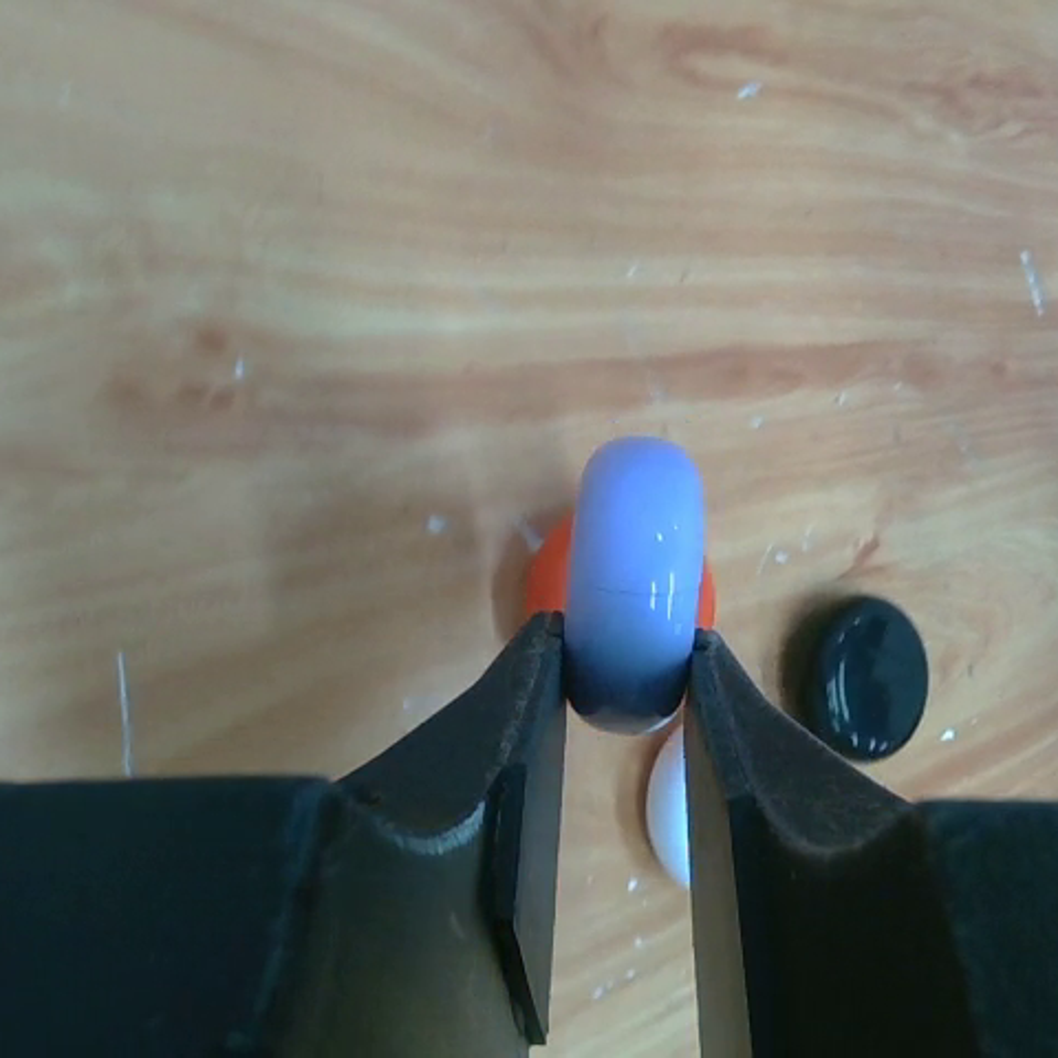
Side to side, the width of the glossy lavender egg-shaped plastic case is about 1.9 centimetres.
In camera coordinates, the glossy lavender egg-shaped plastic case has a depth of 12.5 centimetres.
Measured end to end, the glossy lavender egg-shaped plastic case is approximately 4.6 centimetres.
